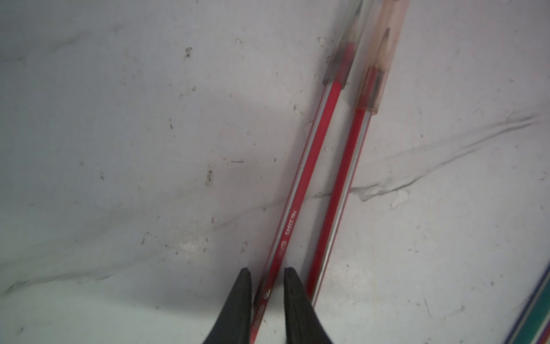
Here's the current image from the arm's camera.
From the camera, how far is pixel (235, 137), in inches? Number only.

3.6

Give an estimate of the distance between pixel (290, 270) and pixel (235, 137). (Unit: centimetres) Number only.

6.3

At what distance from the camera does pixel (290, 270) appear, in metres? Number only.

0.090

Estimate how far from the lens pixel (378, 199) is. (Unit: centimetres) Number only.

9.7

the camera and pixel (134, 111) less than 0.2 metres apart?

yes

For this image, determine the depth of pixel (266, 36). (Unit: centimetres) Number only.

8.6

